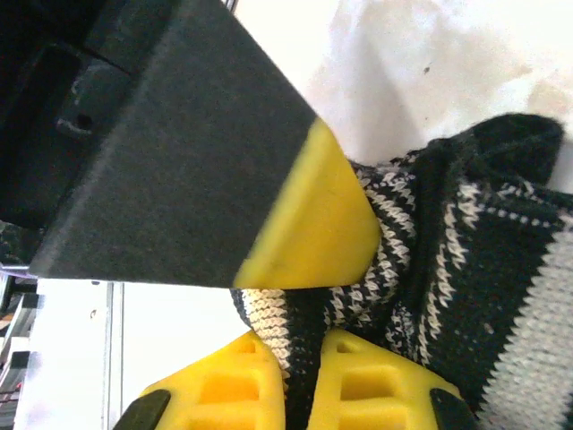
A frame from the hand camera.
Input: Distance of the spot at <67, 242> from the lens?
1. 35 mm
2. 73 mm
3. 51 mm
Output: 3.
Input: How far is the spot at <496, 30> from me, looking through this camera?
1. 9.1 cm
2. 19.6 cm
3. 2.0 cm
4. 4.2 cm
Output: 1.
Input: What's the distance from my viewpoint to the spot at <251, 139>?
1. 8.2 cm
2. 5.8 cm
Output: 2.
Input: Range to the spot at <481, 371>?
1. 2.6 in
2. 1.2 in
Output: 1.
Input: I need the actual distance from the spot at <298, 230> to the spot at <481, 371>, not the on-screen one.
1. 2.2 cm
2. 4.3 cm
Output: 2.
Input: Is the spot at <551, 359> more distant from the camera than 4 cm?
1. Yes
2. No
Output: 1.
